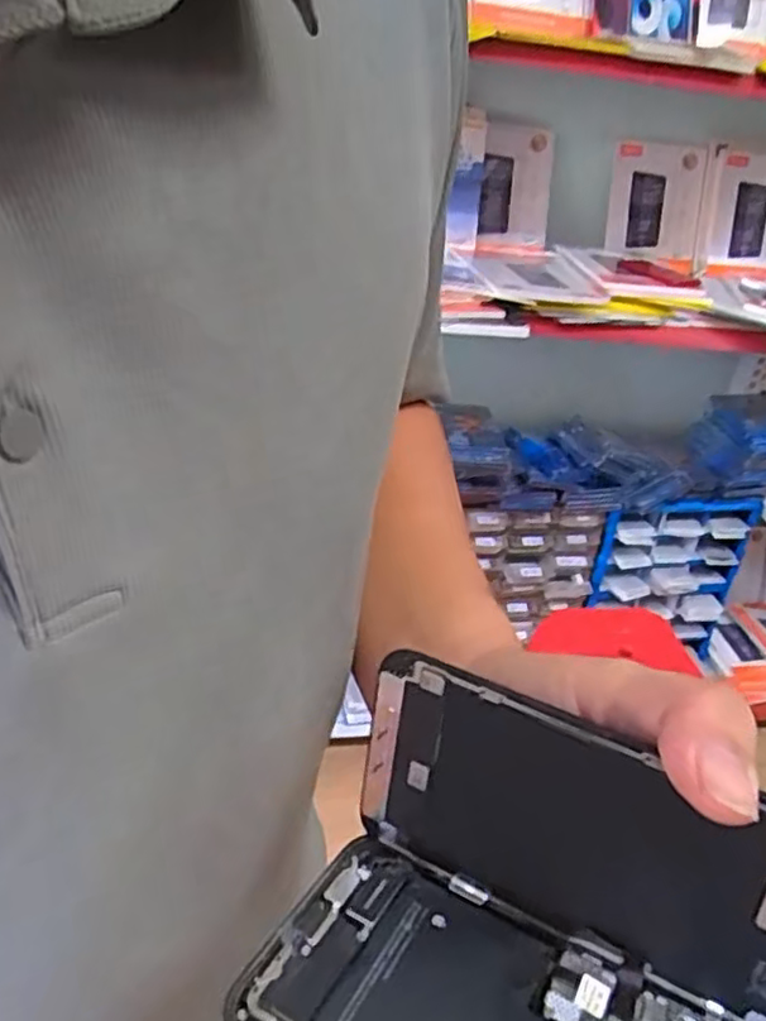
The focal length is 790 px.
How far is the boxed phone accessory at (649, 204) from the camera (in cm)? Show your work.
Edges: (667, 143), (652, 261)
Actual span ≈ 24.2 cm
Span in the image = √((667 − 652)² + (261 − 143)²) = 119 px
Distance from the camera = focal length × actual span / span in the image = 790 × 24.2 / 119 = 160.7 cm
